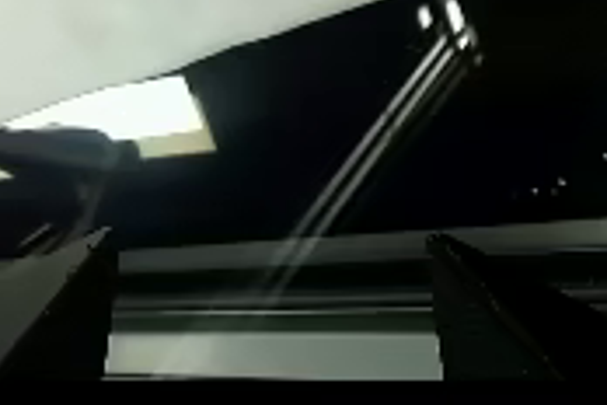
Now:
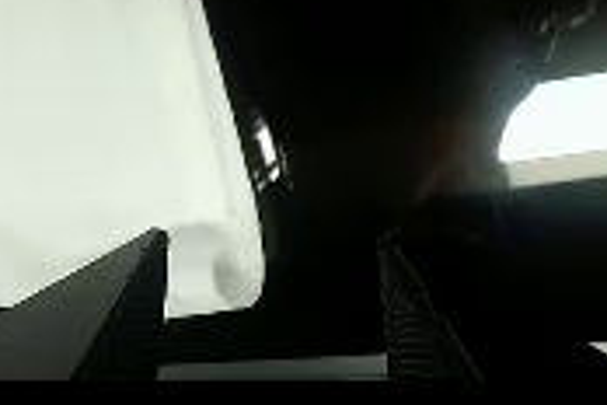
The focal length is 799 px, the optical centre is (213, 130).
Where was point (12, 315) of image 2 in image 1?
on the gripper
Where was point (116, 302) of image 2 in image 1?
on the gripper
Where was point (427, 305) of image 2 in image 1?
on the gripper
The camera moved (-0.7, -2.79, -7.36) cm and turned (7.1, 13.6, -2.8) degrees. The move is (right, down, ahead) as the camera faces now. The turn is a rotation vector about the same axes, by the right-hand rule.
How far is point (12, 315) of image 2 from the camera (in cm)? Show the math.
Same point in image 1: it moves with the camera, so can't triangulate
Depth ≈ 12.1 cm
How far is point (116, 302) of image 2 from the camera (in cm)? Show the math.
Same point in image 1: it moves with the camera, so can't triangulate
Depth ≈ 13.0 cm
